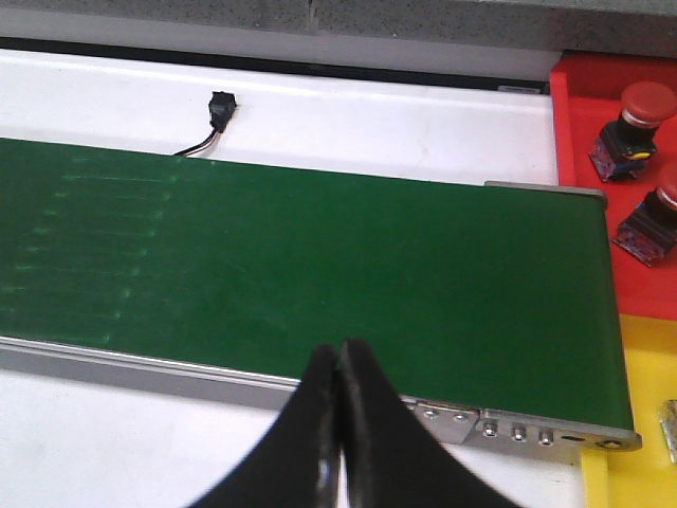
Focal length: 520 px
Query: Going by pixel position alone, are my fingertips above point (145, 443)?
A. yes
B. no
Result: A
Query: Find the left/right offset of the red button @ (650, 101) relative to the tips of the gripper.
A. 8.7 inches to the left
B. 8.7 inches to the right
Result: B
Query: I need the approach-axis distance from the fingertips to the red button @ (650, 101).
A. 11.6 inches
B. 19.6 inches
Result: A
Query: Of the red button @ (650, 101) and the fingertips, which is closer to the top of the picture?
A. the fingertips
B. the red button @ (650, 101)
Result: B
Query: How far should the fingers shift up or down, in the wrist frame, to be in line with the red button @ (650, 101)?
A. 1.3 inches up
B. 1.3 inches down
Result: A
